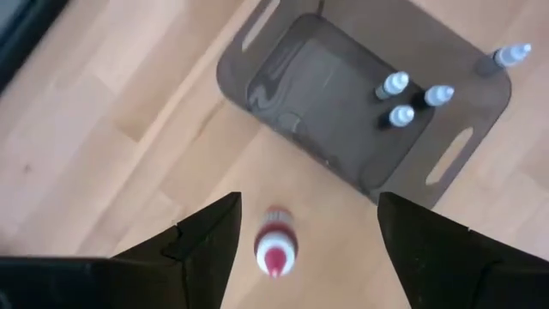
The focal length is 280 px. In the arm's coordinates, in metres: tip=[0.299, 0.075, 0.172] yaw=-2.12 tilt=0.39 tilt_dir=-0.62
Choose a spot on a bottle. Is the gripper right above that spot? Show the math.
Bottle: at (275, 249)
Where the gripper would land: (282, 183)
Error right in the picture ≈ -0.010 m
Error up in the picture ≈ -0.041 m
Picture right, in the arm's axes = (cos(yaw), sin(yaw)) = (cos(-2.12), sin(-2.12)) = (-0.522, -0.853)
Picture up, in the arm's axes = (-sin(yaw), cos(yaw)) = (0.853, -0.522)
Move = error right * picture right + error up * picture up = -0.010 * (-0.522, -0.853) + (-0.041) * (0.853, -0.522) = (-0.030, 0.030) m
Goal = tip + move = (0.299, 0.075) + (-0.030, 0.030) = (0.269, 0.105) m
Length of the move = sqrt((-0.030)^2 + 0.030^2) = 0.042 m
Lined up (within 0.02 m)? 0.042 >= 0.02, so no
